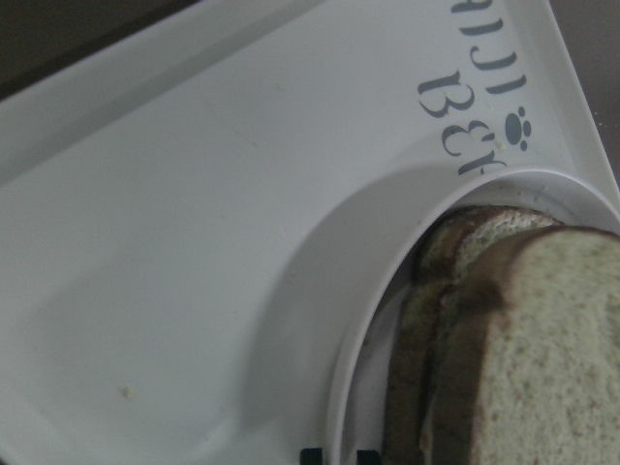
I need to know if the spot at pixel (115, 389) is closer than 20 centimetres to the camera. yes
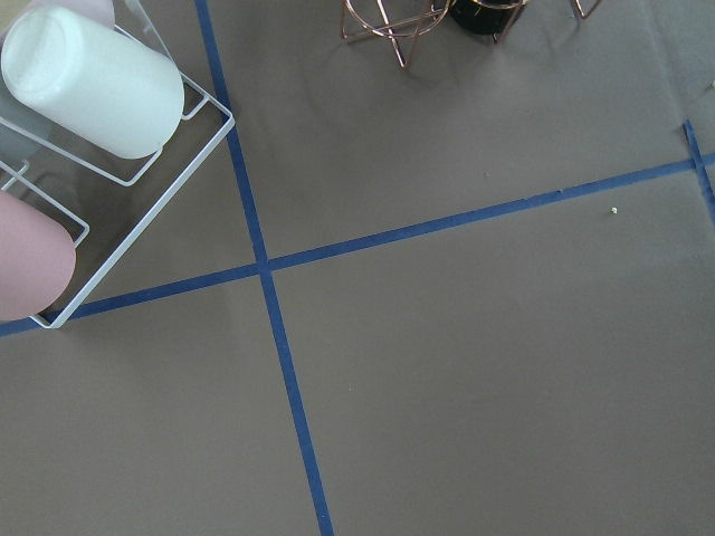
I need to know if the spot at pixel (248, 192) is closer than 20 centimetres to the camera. no
